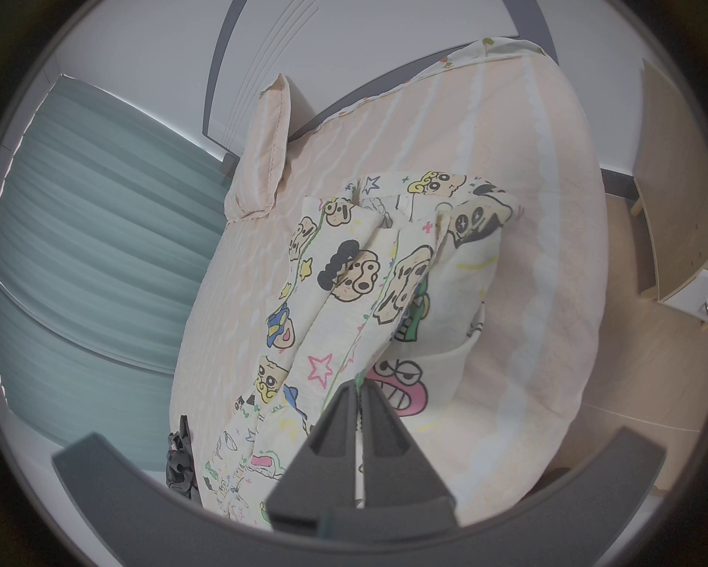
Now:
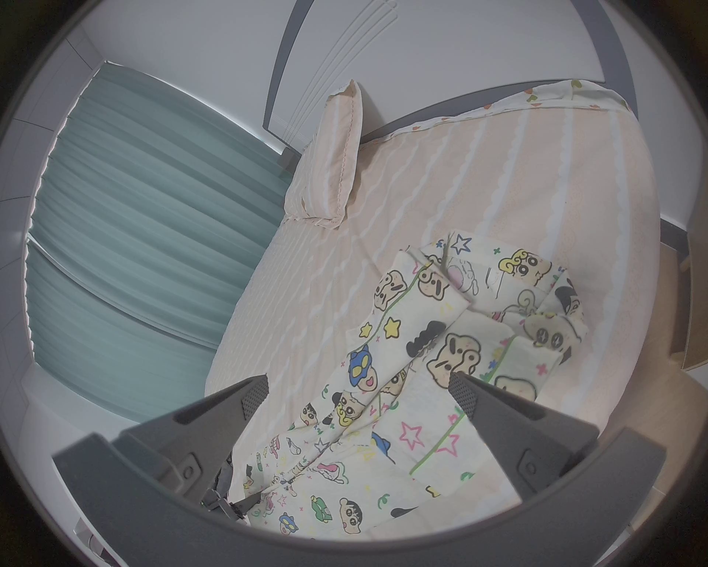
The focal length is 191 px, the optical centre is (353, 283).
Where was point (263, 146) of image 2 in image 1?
[204, 154]
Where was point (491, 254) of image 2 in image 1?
[400, 184]
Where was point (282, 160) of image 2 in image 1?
[223, 167]
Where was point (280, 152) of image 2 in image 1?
[221, 158]
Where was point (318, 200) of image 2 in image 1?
[249, 192]
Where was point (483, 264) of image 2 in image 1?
[392, 194]
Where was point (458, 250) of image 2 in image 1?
[368, 191]
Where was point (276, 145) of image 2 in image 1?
[217, 152]
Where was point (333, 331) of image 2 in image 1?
[259, 311]
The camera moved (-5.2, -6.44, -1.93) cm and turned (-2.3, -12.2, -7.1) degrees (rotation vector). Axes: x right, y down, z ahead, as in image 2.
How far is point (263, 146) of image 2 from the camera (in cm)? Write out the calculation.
Match in image 1: (204, 154)
Lens distortion: too large to triangulate
Estimated depth ≈ 121.9 cm
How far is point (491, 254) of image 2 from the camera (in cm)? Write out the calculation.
Match in image 1: (400, 184)
Lens distortion: too large to triangulate
Estimated depth ≈ 17.1 cm
